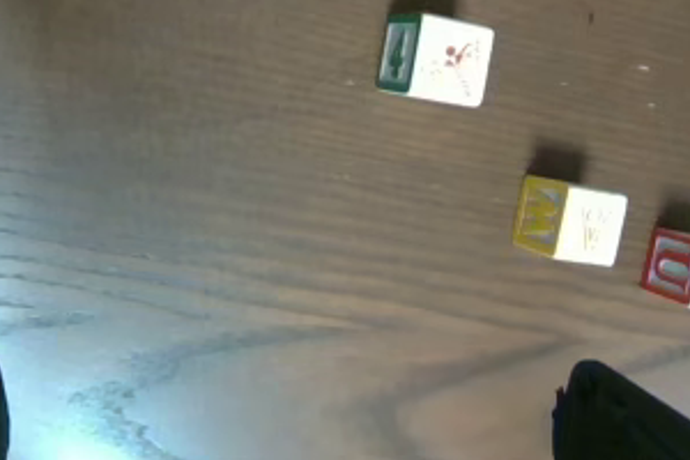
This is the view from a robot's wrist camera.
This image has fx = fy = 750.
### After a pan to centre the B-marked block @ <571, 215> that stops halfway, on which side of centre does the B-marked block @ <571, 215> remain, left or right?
right

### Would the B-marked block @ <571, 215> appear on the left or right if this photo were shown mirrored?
left

